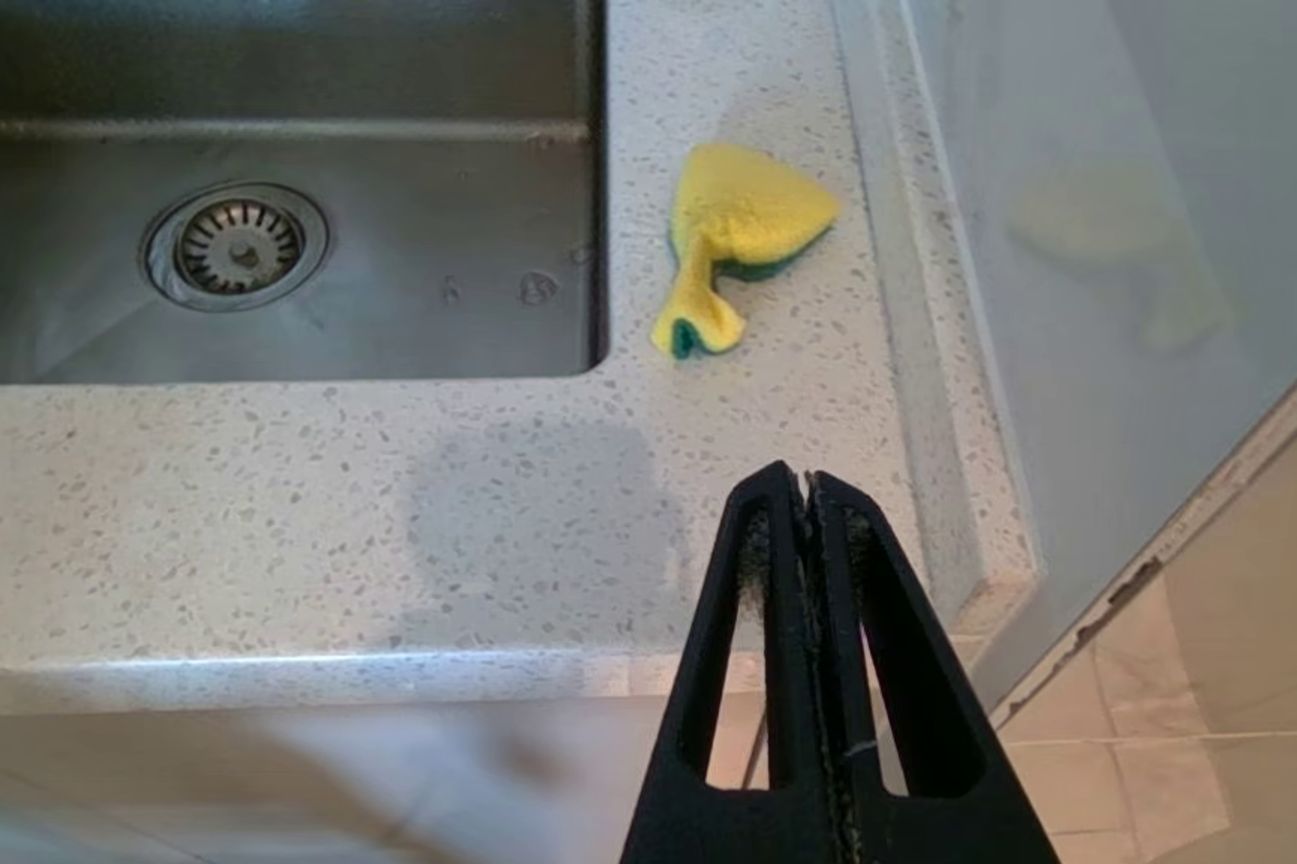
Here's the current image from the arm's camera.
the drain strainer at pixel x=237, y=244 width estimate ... 11.7 centimeters
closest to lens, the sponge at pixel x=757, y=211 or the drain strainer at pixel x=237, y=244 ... The sponge
